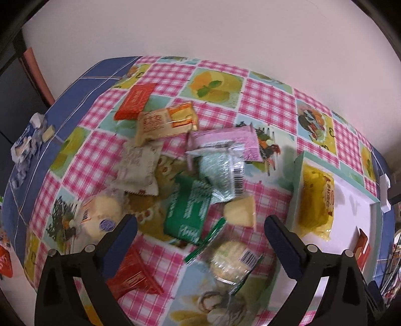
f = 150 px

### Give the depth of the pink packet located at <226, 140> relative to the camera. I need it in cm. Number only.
19.2

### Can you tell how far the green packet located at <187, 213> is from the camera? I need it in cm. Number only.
15.2

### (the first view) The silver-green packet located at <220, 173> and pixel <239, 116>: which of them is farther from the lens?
pixel <239, 116>

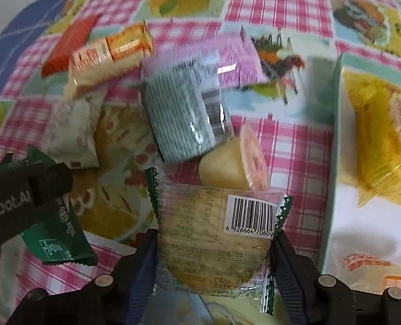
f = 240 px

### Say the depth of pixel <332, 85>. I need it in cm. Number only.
18.4

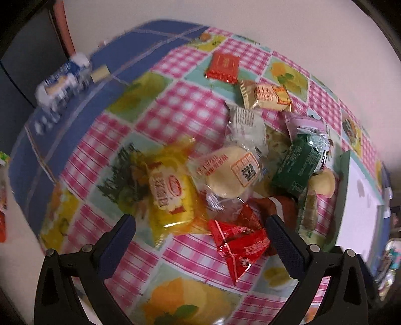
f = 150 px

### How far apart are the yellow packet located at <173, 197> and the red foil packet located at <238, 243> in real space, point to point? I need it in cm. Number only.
7.2

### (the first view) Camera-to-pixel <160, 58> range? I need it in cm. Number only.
33.5

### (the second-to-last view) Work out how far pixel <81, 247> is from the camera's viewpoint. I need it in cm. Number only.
12.6

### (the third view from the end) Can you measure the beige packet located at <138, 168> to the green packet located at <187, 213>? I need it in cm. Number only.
8.9

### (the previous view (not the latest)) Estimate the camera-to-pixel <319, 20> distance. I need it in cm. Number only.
22.0

